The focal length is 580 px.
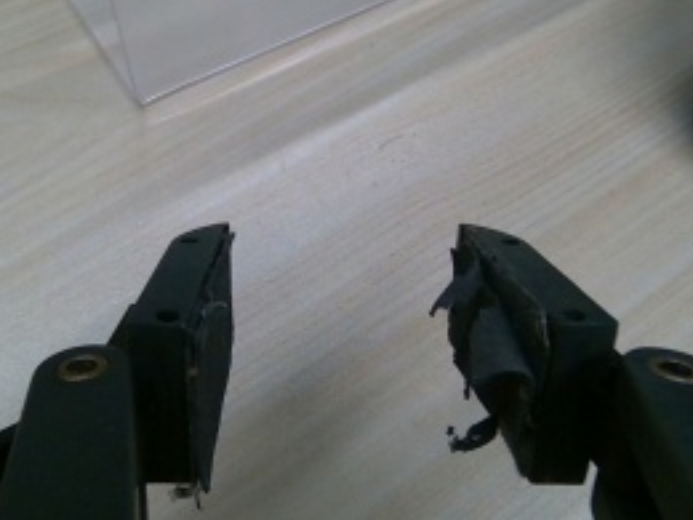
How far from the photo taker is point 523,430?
0.078 metres

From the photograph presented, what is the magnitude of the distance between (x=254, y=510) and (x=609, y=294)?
102mm

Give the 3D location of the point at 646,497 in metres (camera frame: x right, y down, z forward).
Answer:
(0.033, 0.026, 0.067)

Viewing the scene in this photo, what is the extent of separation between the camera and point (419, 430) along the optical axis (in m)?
0.131

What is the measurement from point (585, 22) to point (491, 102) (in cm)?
5.4

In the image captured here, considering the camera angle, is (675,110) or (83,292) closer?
(83,292)

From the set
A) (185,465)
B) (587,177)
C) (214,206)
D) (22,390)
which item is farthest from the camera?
(587,177)

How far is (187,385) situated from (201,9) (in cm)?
10.8

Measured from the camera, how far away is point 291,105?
168 millimetres

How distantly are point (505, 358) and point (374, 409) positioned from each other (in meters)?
0.059

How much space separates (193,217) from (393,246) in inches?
2.06

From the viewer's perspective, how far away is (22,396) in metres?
0.122

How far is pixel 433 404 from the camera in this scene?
5.27 inches

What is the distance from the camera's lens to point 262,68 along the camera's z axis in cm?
17.3

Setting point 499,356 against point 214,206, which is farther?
point 214,206

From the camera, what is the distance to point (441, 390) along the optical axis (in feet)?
0.445

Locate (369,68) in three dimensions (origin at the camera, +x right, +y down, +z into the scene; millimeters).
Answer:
(7, -59, 178)

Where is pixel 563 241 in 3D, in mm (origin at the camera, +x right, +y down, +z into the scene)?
(57, -5, 159)

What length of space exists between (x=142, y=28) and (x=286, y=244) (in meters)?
0.064

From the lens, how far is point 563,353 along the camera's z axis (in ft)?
0.236

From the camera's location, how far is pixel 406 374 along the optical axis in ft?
0.447

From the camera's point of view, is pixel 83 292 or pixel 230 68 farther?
pixel 230 68

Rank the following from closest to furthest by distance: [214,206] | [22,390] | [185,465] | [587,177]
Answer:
[185,465]
[22,390]
[214,206]
[587,177]
